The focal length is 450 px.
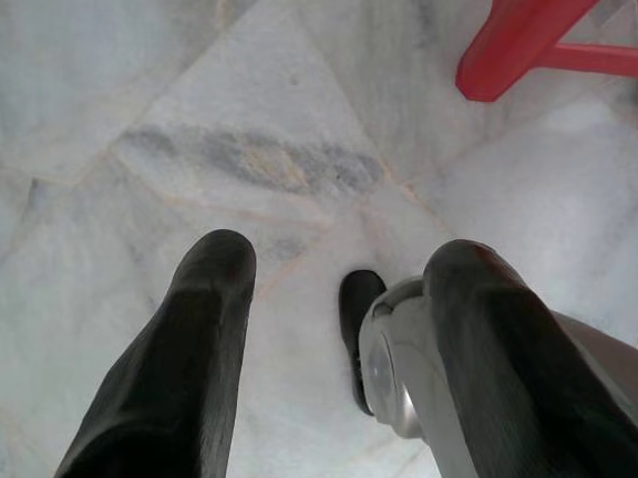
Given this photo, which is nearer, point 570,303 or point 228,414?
point 228,414

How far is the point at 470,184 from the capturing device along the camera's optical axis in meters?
0.645

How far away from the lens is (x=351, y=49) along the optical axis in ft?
2.185

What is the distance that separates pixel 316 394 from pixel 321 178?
0.305 metres

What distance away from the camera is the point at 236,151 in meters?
0.654

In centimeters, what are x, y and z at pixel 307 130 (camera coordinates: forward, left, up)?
(65.5, 1.8, 15.9)

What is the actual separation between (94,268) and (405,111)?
511 millimetres

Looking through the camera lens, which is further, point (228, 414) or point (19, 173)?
point (19, 173)

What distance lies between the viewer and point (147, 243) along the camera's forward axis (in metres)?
0.648

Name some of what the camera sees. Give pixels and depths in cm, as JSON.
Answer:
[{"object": "floor", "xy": [260, 154], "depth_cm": 65.3}]

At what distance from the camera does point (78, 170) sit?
0.661m

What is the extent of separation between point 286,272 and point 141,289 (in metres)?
0.213

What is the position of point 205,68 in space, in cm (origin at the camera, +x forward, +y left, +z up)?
(66.7, 17.1, 25.6)

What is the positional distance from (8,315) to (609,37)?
38.31 inches

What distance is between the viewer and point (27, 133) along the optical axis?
66.9 centimetres

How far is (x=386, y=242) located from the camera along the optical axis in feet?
2.096

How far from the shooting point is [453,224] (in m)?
0.640
